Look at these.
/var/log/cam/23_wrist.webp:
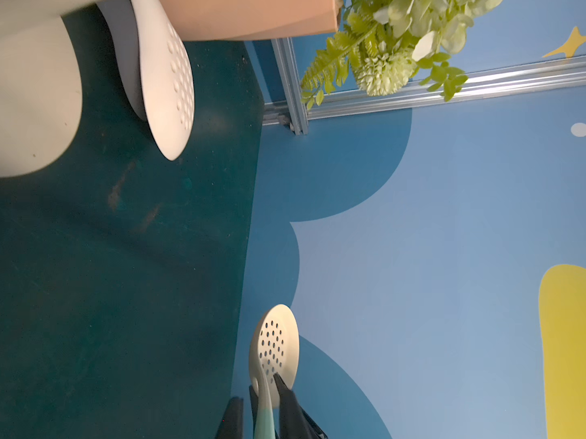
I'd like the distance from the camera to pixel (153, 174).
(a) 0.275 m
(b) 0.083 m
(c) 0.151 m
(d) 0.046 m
a

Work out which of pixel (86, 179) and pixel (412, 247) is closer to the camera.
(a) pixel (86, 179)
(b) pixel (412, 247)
a

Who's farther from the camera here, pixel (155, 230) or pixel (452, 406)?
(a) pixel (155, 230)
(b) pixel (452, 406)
b

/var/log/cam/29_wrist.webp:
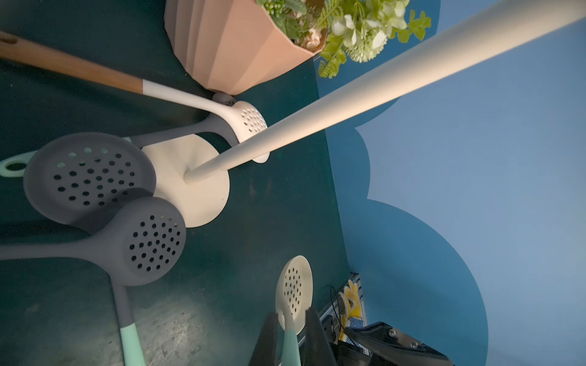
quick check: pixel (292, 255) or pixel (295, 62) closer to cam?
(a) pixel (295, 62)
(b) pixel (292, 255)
a

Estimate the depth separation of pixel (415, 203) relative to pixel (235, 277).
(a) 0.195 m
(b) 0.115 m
a

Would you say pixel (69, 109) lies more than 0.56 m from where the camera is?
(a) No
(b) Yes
a

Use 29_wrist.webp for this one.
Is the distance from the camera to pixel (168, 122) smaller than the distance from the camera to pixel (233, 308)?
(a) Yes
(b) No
a

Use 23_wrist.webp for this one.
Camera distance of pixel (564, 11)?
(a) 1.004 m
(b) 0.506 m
b

